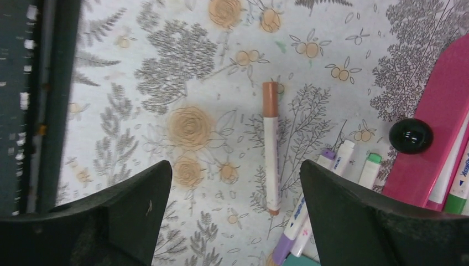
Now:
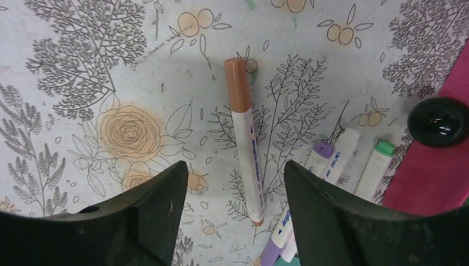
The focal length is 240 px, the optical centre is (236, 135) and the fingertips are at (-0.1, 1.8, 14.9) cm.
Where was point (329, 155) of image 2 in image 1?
[333, 158]
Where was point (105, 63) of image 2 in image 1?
[184, 77]
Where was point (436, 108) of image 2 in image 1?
[406, 124]
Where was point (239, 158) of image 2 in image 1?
[265, 156]
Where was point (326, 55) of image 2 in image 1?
[330, 86]
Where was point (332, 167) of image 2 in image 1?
[335, 169]
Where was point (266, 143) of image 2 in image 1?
[286, 146]
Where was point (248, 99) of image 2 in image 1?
[276, 110]
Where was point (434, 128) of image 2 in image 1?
[406, 139]
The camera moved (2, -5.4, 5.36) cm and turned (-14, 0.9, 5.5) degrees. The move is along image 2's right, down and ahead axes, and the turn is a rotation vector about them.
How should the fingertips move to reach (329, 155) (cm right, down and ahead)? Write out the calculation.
Same point in image 1: (333, 158)
Lens distortion: small
With the camera's turn undone = (333, 158) rotated by (14, -0.9, -5.5) degrees = (329, 90)
Parallax in y = 90 - 155 = -65 px
Pixels from centre = 90 - 135 = -45 px
Depth = (focal length * move down - pixels from centre * move ahead) / parallax = (240 * (-5.4) - (-45) * 5.36) / (-65) = (-1296 - (-241.2)) / (-65) = -1054.8 / (-65) = 16.2 cm
Right of the camera = (x - centre x) * depth / focal length = (329 - 236) * 16.2 / 240 = 6.3 cm
Down from the camera = (y - centre y) * depth / focal length = (155 - 135) * 16.2 / 240 = 1.4 cm
From the fingertips = (right, down, depth) - fingertips = (6.3, 1.4, 16.2) - (-0.1, 1.8, 14.9) = (6.4, -0.4, 1.3) cm
Is that point where the fingertips would close? no
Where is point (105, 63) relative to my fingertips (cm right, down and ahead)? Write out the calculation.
Same point in image 1: (184, 77)
Lens distortion: small
With the camera's turn undone = (184, 77) rotated by (14, -0.9, -5.5) degrees = (166, 16)
Parallax in x = 166 - 105 = 61 px
Pixels from centre = 166 - 236 = -70 px
Depth = (focal length * move right - pixels from centre * move ahead) / parallax = (240 * 2 - (-70) * 5.36) / 61 = (480 - (-375.2)) / 61 = 855.2 / 61 = 14.0 cm
Right of the camera ~ -7.8 cm
Down from the camera ~ -4.3 cm
From the fingertips = (right, down, depth) - fingertips = (-7.8, -4.3, 14.0) - (-0.1, 1.8, 14.9) = (-7.7, -6.1, -0.9) cm
Is that point where the fingertips would close? no
